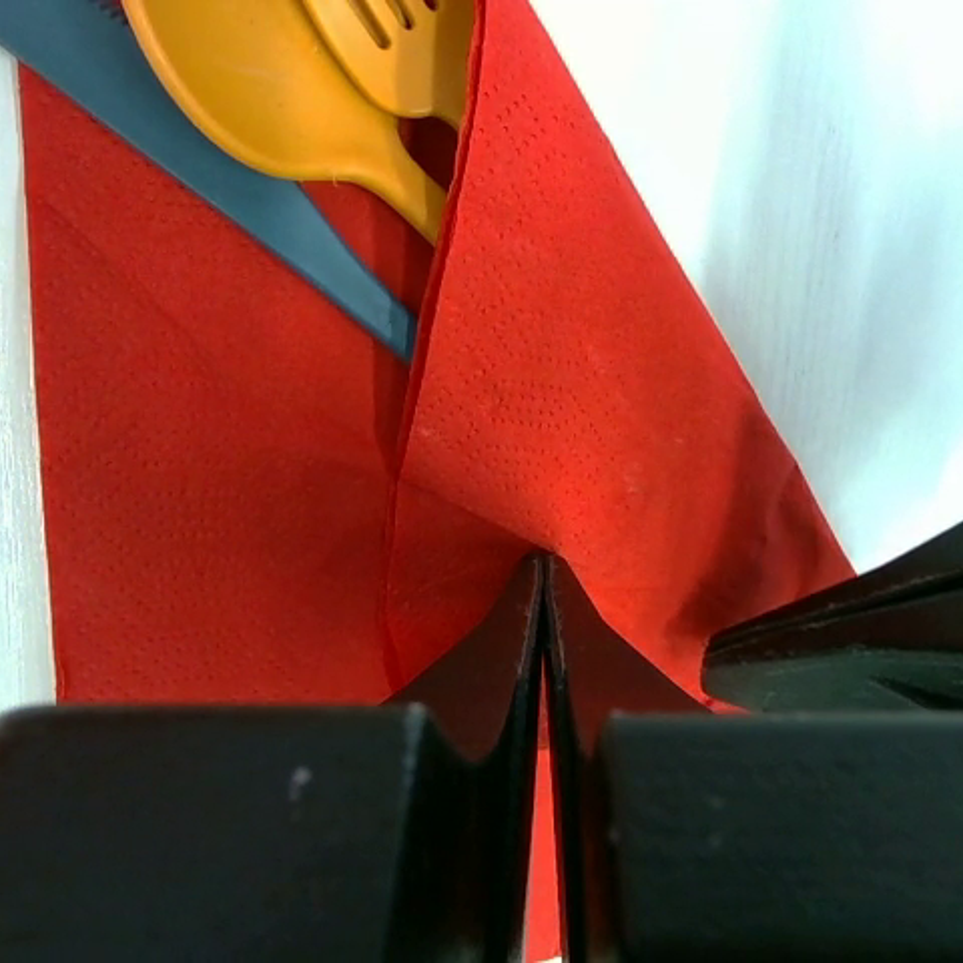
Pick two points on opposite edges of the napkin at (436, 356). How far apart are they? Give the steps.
Physical size ≈ 11.1 cm
Edge pixels: (36, 382), (721, 338)
Apparent size = √((721 - 36)² + (382 - 338)²) = 686 px
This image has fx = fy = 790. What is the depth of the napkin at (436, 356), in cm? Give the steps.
Depth = focal length · physical size / apparent size = 790 · 11.1 / 686 = 12.8 cm
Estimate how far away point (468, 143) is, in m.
0.115
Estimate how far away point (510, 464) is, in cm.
13.4
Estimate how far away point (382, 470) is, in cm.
13.0
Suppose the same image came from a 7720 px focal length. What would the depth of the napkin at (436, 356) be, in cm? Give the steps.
Depth = focal length · physical size / apparent size = 7720 · 11.1 / 686 = 124.9 cm
